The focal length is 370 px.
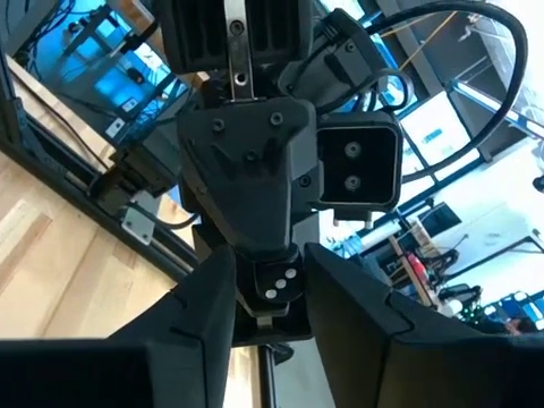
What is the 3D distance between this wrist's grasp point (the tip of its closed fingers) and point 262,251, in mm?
6

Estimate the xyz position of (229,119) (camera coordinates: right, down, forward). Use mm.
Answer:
(-17, -34, 147)

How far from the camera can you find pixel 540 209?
13.235 feet

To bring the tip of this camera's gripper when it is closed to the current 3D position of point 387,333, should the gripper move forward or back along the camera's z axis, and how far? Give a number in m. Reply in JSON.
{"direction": "back", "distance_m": 0.049}

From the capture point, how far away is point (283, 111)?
14.9cm

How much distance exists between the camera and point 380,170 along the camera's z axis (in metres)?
0.199

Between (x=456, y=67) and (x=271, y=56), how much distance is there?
13.720 feet

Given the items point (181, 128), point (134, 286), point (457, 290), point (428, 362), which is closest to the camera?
point (428, 362)

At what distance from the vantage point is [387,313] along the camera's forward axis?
68 millimetres

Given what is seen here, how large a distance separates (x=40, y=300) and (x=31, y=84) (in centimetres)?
35.7

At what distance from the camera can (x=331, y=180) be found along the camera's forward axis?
0.204 metres

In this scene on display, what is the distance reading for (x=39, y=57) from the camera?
2267 millimetres

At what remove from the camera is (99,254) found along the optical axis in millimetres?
470

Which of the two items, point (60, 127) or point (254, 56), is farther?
point (60, 127)

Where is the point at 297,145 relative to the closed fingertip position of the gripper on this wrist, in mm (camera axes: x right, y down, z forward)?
(9, -42, 41)

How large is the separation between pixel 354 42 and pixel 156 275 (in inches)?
17.28

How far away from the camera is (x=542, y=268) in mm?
3877

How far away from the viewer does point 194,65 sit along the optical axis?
0.159 metres

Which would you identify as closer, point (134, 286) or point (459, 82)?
point (134, 286)

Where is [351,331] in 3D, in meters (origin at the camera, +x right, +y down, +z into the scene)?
(0.015, 0.025, 0.073)

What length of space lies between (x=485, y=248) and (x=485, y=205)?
464 mm

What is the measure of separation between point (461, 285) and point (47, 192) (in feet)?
13.514

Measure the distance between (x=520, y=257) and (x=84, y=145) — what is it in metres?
4.437

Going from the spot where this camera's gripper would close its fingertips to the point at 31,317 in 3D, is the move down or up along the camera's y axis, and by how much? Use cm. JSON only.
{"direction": "down", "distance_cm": 9.5}

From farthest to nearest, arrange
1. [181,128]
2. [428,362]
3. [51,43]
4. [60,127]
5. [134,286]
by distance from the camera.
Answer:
1. [51,43]
2. [60,127]
3. [134,286]
4. [181,128]
5. [428,362]

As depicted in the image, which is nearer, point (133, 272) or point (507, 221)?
point (133, 272)

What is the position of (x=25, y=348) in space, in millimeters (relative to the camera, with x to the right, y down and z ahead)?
(-24, 14, 34)
